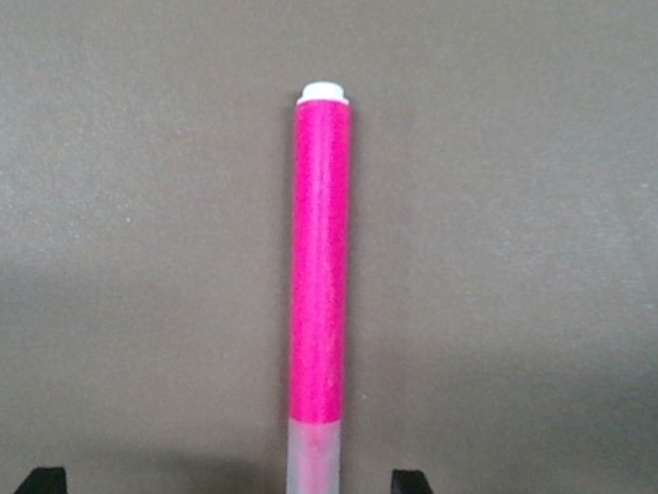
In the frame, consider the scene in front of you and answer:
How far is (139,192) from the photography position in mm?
198

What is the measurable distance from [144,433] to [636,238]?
15.7 cm

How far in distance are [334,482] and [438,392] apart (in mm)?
40

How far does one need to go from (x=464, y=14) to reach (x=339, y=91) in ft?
0.147

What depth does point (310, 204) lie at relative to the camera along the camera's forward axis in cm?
18.9

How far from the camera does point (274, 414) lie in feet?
0.646

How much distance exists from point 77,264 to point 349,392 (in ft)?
0.300

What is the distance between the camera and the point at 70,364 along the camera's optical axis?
19.6 cm

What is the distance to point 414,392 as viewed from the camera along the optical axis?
19.8cm

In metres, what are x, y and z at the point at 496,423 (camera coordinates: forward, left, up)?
(0.197, -0.049, -0.052)

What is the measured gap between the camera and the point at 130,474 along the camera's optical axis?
0.640 ft

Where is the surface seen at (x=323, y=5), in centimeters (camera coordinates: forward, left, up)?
(20.1, 0.2, 7.2)

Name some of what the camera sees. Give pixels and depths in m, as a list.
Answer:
- pink pen [317,318]: 0.188 m

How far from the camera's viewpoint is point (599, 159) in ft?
0.658

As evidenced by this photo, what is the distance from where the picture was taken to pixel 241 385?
197 mm
